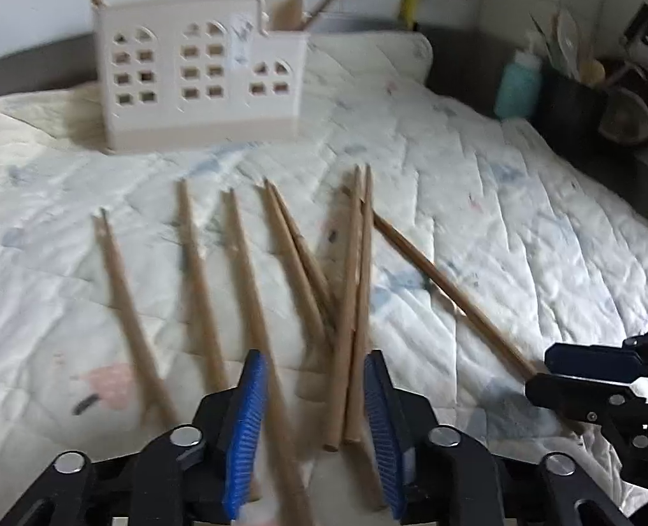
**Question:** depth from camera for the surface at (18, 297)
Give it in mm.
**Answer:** 181 millimeters

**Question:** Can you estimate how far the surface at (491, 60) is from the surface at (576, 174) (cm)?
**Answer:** 33.9 centimeters

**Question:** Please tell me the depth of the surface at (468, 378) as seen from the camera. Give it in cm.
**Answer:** 18.2 centimeters

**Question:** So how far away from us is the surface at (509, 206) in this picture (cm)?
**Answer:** 31.7 centimeters

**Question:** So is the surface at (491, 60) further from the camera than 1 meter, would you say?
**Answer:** no

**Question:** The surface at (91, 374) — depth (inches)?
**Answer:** 6.2 inches

